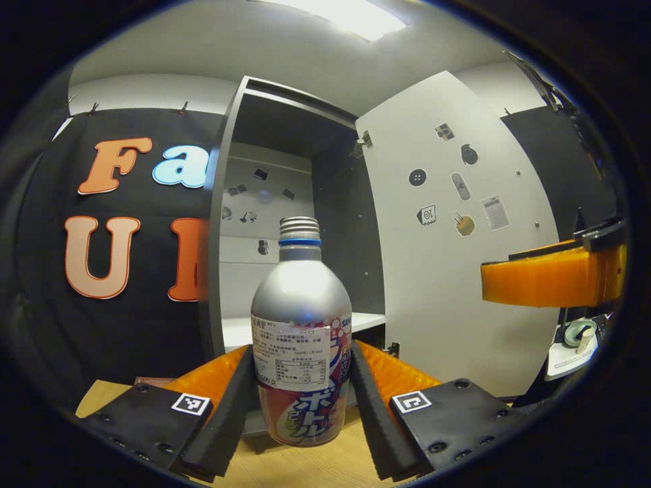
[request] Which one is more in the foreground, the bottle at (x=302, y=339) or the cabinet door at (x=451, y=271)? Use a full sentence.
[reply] When the bottle at (x=302, y=339) and the cabinet door at (x=451, y=271) are compared by distance to the camera, the closer is the bottle.
